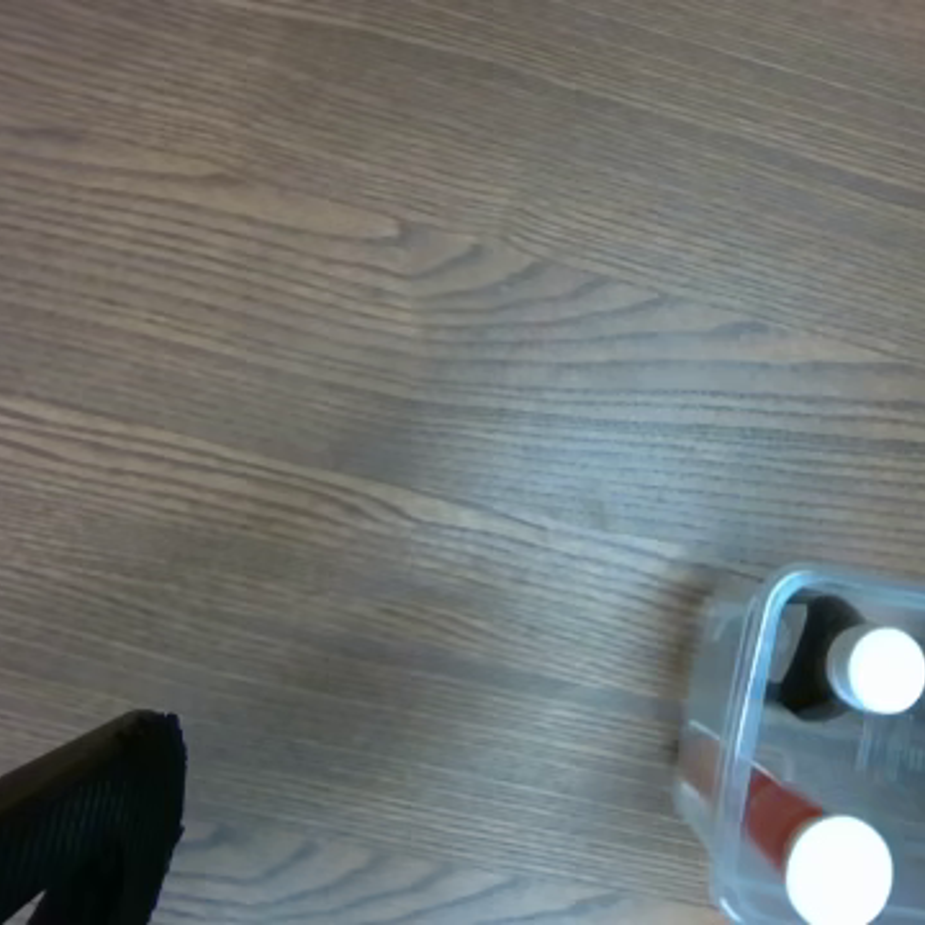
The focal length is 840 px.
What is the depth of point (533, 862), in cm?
38.3
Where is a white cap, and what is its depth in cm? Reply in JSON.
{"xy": [841, 864], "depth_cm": 25.1}
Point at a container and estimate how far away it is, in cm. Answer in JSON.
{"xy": [864, 766], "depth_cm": 40.9}
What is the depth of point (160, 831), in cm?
9.2
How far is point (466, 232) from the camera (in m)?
0.40
